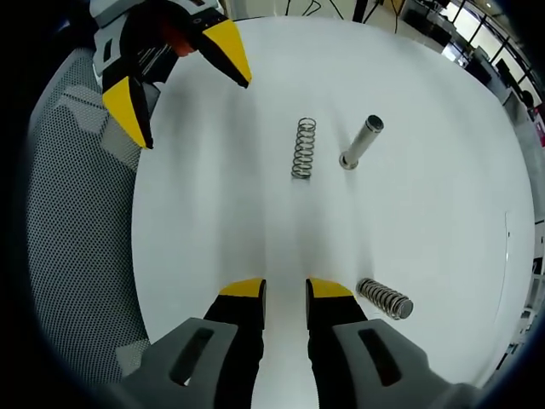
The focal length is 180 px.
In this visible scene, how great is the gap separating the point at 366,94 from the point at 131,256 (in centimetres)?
33.7

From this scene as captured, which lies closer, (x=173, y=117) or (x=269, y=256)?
(x=269, y=256)

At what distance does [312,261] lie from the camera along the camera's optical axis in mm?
129

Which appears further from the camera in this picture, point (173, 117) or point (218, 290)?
point (173, 117)

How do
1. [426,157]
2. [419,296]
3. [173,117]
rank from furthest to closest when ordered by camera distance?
1. [173,117]
2. [426,157]
3. [419,296]

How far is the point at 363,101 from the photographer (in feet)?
0.529

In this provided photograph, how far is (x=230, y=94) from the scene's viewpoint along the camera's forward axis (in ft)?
0.555

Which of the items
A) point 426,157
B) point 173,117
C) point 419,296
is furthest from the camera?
point 173,117

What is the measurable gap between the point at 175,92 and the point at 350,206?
25.0cm

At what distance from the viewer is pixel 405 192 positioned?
0.138m

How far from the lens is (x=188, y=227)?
0.456ft

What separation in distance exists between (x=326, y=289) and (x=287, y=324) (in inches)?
2.42

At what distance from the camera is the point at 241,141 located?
0.505 feet

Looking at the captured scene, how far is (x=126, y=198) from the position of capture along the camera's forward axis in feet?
0.536

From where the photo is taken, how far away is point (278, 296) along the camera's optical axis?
124 mm

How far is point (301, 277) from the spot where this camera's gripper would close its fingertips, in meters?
0.014

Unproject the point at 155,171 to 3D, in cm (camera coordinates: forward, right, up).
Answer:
(15.4, -12.8, 3.2)

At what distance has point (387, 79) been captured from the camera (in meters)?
0.172

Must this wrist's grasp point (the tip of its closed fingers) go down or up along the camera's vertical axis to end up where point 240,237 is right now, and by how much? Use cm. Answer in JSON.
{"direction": "up", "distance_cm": 3.5}

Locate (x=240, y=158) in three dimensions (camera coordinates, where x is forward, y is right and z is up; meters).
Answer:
(0.150, -0.033, 0.038)

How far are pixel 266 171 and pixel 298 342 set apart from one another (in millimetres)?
145

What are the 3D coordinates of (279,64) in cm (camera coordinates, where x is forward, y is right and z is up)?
(17.8, 0.1, 17.3)

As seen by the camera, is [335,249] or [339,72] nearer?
[335,249]

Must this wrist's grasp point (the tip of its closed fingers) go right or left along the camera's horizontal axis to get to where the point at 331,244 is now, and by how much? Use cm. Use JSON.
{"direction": "right", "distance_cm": 3.6}

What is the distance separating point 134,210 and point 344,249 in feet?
0.675

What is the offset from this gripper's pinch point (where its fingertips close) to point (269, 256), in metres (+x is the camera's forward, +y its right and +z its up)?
(0.006, -0.011, 0.021)

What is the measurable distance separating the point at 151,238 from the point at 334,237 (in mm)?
165
